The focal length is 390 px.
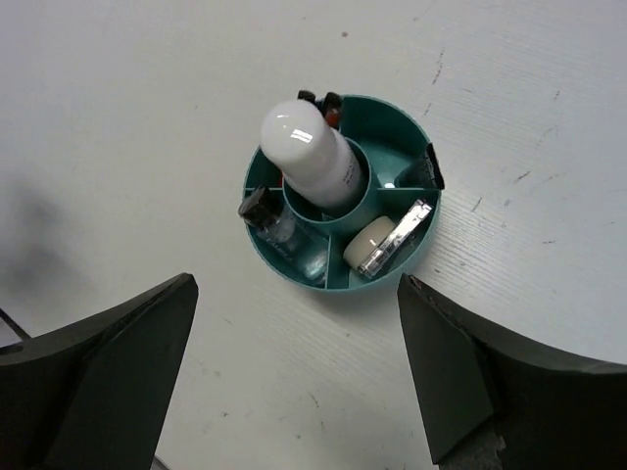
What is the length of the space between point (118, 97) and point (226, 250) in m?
0.267

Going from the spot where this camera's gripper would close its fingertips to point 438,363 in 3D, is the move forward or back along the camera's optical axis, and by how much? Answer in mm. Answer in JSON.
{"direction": "back", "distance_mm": 43}

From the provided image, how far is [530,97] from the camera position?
34.1cm

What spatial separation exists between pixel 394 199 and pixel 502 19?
22.9 centimetres

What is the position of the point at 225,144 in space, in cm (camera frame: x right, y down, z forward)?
(-9.8, -10.8, 42.8)

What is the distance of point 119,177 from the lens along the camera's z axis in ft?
1.531

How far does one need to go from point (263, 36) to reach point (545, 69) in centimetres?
29.5

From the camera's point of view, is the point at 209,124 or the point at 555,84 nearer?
the point at 555,84

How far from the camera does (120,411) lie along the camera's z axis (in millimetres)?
92

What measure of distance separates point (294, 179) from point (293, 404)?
0.753 feet

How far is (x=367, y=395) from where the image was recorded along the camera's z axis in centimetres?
33.8

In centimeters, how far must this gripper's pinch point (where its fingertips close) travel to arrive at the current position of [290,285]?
22.9

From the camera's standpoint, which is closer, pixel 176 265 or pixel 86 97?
pixel 176 265

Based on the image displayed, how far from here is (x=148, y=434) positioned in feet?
0.355

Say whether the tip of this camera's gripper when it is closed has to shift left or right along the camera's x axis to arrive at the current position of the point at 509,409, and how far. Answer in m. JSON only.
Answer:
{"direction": "right", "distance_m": 0.042}

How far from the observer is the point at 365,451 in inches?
12.98

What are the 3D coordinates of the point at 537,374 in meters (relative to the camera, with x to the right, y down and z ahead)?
(0.035, 0.021, 0.060)

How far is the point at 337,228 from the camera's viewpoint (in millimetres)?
267

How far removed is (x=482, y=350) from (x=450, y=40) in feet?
1.239

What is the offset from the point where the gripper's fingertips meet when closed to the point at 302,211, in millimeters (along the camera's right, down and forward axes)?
(-2, -37, 119)

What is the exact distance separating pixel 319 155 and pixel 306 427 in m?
0.260

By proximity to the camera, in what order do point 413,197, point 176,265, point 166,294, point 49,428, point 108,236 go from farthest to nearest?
point 108,236 > point 176,265 > point 413,197 > point 166,294 > point 49,428

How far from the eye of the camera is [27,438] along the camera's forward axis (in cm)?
6.5

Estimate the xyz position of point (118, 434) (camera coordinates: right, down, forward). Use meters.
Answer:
(-0.047, 0.047, 0.091)

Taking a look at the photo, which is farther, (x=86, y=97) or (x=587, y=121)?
(x=86, y=97)

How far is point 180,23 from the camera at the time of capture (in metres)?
0.481

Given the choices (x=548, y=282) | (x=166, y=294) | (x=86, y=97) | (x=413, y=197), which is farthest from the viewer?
(x=86, y=97)
